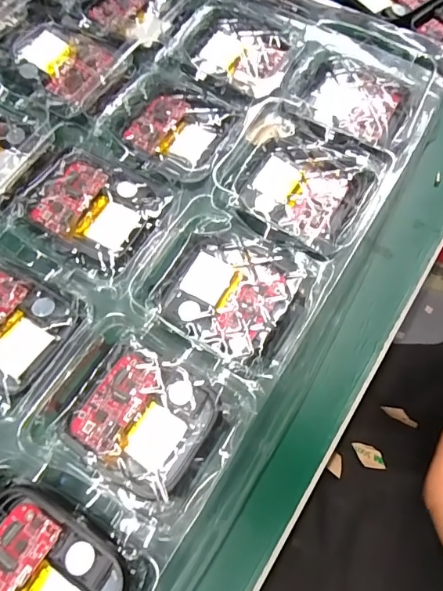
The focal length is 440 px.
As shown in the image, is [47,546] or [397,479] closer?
[47,546]

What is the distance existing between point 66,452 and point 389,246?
0.133m

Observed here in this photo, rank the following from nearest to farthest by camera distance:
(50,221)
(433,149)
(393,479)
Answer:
(50,221), (433,149), (393,479)

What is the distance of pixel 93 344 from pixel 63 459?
0.035m

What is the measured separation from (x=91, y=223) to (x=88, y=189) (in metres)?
0.014

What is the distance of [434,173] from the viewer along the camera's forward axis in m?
0.181

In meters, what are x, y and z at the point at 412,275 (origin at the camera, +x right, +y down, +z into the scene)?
(0.072, -0.007, 0.163)

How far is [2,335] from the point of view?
5.84 inches

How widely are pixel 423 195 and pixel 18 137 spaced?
0.532 ft

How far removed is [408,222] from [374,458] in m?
0.128

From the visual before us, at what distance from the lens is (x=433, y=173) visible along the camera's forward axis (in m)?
0.181

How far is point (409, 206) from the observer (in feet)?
0.575

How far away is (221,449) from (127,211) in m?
0.091

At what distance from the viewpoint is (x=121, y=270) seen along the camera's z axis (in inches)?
5.84

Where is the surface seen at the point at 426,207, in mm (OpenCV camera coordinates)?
(82, -35, 175)

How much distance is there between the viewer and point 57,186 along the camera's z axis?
0.541 feet

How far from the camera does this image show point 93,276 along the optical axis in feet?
0.481

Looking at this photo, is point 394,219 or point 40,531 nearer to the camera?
point 40,531

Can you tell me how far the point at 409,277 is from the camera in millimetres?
163

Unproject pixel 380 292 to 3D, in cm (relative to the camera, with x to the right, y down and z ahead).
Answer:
(5.9, -0.1, 16.0)

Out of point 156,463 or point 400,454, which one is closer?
point 156,463

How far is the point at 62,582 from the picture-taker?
4.33 inches

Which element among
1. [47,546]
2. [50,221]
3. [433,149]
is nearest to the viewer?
[47,546]
